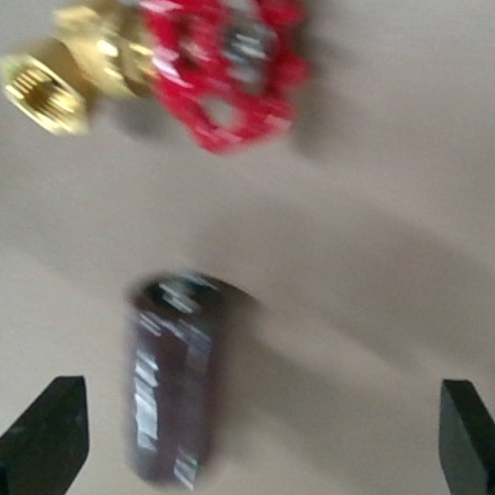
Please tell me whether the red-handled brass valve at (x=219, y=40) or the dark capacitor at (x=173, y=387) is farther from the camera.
the dark capacitor
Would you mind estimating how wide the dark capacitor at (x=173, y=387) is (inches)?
1.0 inches
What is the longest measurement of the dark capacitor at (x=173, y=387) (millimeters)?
65 millimeters
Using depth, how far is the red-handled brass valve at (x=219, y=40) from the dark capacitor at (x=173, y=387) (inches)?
4.2 inches
